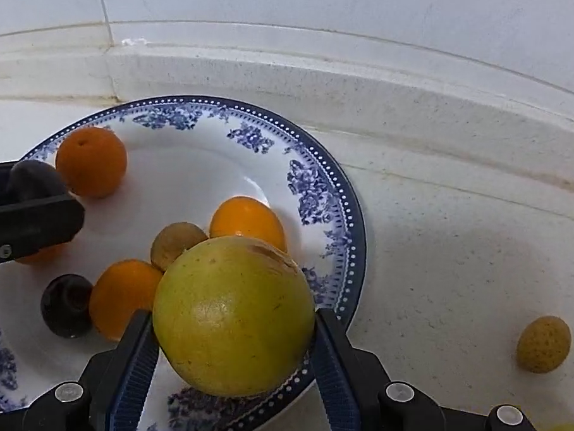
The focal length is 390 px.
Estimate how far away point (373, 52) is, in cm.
20.2
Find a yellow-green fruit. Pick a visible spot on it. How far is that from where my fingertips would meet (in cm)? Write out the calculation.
Where the fingertips would meet: at (237, 319), depth ≈ 12.9 cm
Yellow-green fruit: at (232, 307), depth ≈ 9.5 cm
Forward = object depth - fingertip depth = 9.5 - 12.9 = -3.4 cm
Right of the fingertips ≈ -0.1 cm
Down from the fingertips ≈ -1.3 cm
Distance = sqrt(forward^2 + right^2 + down^2) = sqrt((-3.4)^2 + (-0.1)^2 + (-1.3)^2) = 3.6 cm
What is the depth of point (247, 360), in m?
0.095
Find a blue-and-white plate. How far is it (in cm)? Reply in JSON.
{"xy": [197, 152], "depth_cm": 22.7}
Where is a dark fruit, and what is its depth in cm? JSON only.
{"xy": [67, 295], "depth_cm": 14.8}
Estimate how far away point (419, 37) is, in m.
0.185
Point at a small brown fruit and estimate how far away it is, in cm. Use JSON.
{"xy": [542, 350], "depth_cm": 11.7}
